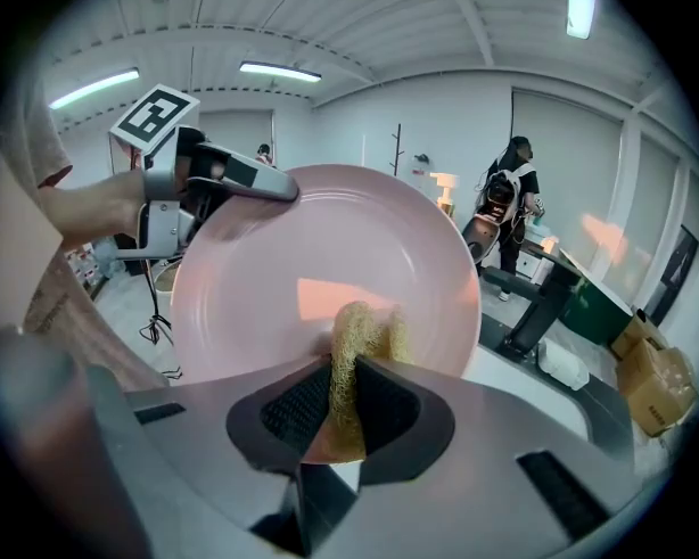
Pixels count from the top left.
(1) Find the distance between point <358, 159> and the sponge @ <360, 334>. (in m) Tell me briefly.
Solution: About 3.67 meters.
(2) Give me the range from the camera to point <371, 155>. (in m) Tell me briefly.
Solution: I'd say 2.69 meters.
